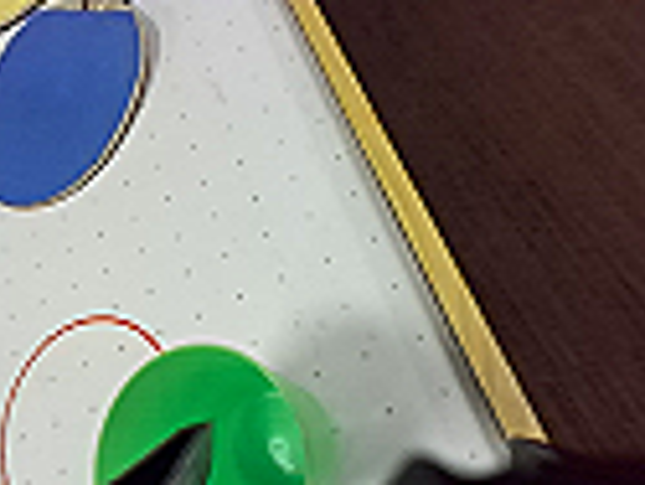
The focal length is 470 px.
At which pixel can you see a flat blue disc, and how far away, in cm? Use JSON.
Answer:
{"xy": [54, 110], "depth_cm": 31.9}

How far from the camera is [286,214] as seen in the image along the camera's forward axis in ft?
0.829

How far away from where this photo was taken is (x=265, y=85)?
284 mm

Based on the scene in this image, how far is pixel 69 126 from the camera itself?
0.310 meters

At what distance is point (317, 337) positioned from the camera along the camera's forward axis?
0.745 feet

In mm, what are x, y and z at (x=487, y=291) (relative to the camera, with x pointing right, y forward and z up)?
(324, 948, -97)

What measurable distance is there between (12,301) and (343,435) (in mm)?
231

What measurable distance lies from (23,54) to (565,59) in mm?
1081

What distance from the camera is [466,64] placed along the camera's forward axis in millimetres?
1140

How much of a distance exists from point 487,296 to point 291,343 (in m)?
0.793

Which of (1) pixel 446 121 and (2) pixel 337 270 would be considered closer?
(2) pixel 337 270

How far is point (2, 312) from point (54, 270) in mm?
46

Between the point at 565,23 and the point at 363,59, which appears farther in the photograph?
the point at 363,59

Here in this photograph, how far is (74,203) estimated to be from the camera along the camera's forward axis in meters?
0.300

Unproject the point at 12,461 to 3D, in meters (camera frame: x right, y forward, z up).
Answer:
(-0.177, 0.254, -0.126)

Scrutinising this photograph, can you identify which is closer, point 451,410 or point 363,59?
point 451,410

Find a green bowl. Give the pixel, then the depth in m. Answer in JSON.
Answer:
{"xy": [234, 420], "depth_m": 0.222}

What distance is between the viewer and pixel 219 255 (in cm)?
25.7

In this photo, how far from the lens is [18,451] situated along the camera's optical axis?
0.836 feet
